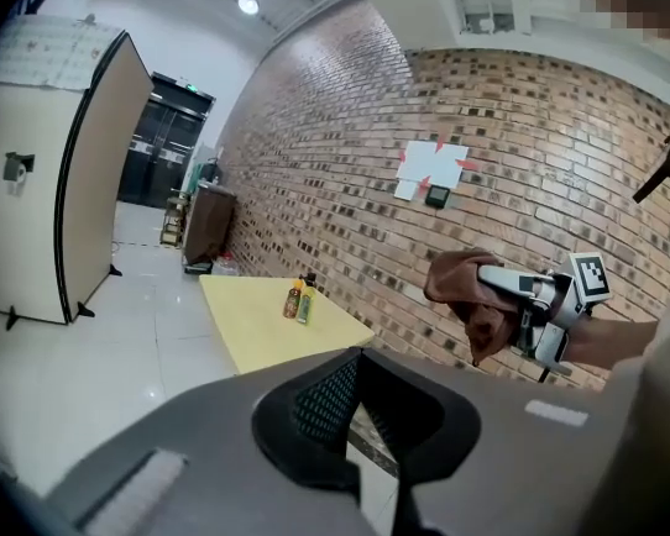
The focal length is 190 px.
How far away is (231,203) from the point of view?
195.9 centimetres

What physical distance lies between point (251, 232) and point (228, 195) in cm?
59.0

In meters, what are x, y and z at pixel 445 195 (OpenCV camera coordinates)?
(0.456, -0.303, 0.662)

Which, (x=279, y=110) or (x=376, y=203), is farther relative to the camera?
(x=279, y=110)

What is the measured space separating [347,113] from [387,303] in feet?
4.202

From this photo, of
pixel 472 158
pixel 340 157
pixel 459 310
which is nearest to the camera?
pixel 459 310

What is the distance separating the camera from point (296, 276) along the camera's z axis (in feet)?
4.155

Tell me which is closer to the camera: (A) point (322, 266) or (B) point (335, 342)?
(B) point (335, 342)

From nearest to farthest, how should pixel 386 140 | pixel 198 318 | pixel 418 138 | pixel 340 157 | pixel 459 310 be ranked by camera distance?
1. pixel 459 310
2. pixel 418 138
3. pixel 386 140
4. pixel 340 157
5. pixel 198 318

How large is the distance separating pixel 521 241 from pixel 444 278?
588 mm

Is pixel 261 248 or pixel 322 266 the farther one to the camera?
pixel 261 248

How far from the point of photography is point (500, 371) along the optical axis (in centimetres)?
49.6

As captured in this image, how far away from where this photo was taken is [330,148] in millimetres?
1141

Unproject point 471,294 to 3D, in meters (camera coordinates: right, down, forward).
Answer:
(0.167, 0.035, 0.194)

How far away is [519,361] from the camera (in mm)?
452

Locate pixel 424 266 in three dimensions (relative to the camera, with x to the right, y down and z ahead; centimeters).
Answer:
(37.3, -0.6, 72.3)

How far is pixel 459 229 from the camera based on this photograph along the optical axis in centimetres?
63.5

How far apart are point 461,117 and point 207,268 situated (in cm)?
265.1

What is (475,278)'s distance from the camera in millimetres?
197

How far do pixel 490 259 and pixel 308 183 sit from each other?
1273 millimetres

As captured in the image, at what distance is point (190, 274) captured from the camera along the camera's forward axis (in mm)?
2052

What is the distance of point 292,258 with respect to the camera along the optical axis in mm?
1306

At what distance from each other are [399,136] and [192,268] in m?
2.408
